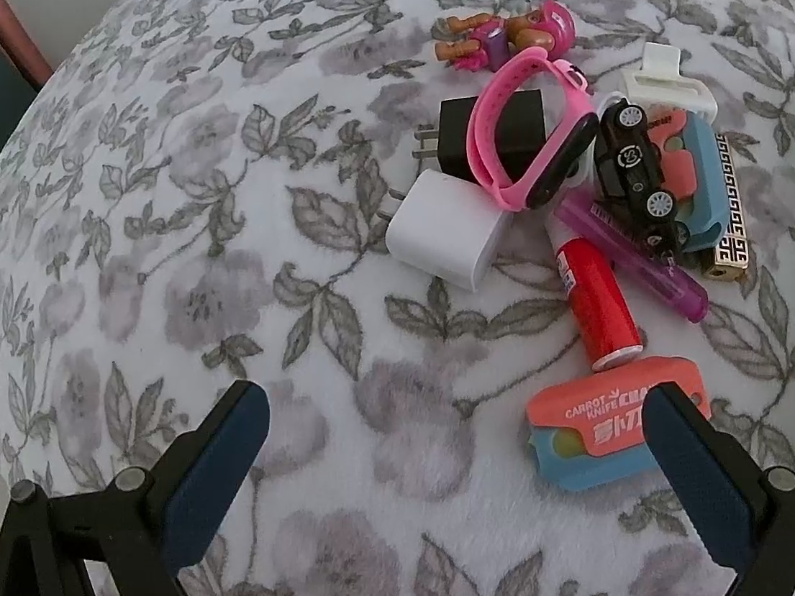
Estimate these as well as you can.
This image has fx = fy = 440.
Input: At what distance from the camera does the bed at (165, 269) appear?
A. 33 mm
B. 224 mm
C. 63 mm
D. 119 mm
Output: B.
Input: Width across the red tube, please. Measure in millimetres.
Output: 20 mm
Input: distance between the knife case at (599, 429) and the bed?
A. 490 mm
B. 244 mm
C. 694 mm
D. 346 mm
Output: B.
